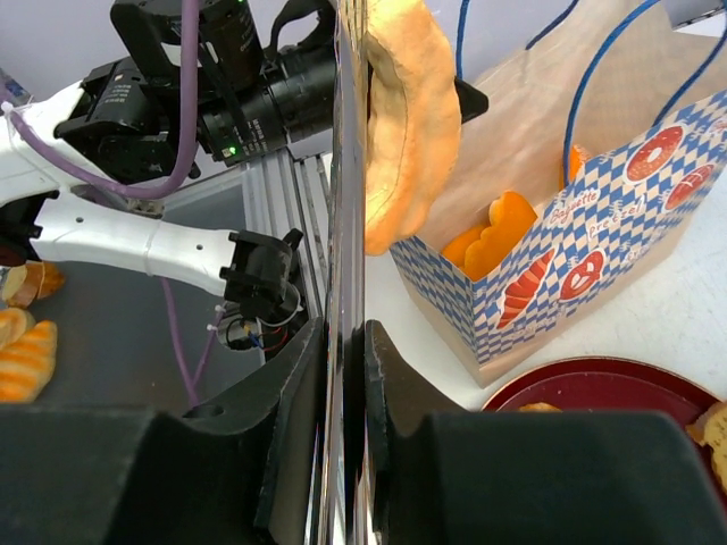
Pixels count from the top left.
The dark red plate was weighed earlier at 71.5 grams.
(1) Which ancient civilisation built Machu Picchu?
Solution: The Inca
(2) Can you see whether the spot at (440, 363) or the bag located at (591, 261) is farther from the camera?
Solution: It's the spot at (440, 363).
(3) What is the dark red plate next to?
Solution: The paper bag
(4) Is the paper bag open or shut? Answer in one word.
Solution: Open
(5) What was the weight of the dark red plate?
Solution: The dark red plate weighed 71.5 grams.
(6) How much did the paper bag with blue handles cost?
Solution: I can't tell the bag's price from the photo.
